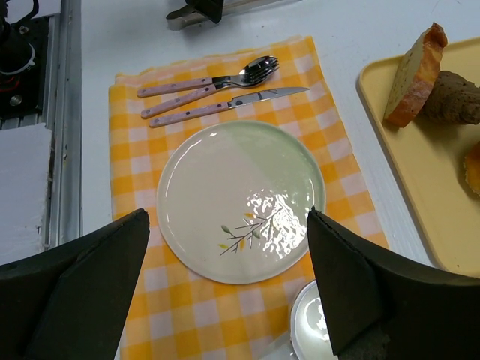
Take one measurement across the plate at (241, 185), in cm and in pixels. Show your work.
Physical size ≈ 21.2 cm
Edges: (207, 276), (270, 125)
Size in pixels = sqrt((270 - 207)^2 + (276 - 125)^2) = 164 px
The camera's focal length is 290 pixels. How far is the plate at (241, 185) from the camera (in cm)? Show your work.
Distance = focal length * physical size / size in pixels = 290 * 21.2 / 164 = 37.5 cm
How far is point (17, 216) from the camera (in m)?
0.394
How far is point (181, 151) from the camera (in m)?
0.396
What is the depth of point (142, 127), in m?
0.423
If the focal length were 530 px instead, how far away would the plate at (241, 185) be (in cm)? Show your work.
Distance = focal length * physical size / size in pixels = 530 * 21.2 / 164 = 68.5 cm
